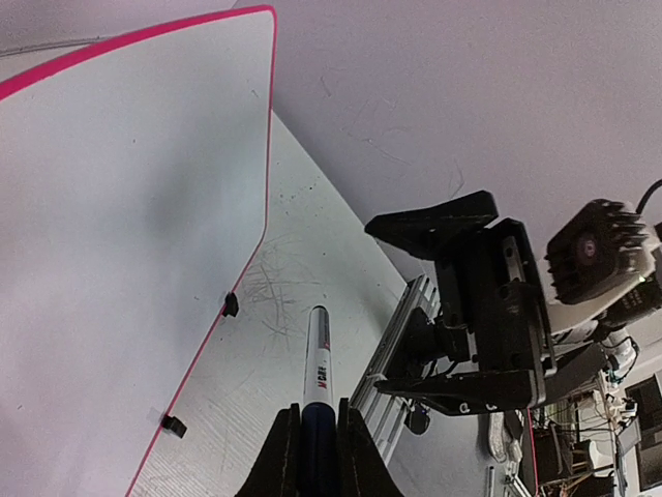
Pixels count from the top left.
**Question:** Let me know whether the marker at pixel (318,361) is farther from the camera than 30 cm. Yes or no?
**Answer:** no

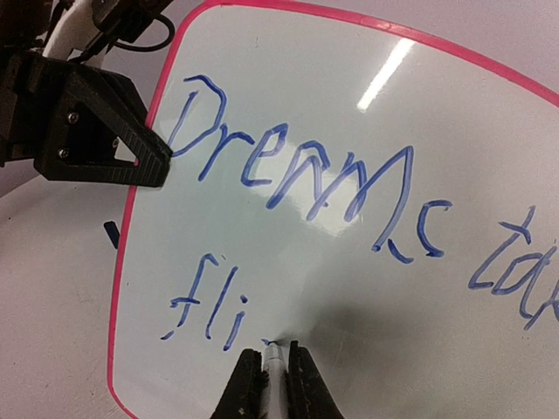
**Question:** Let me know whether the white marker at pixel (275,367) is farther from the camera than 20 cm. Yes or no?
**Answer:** no

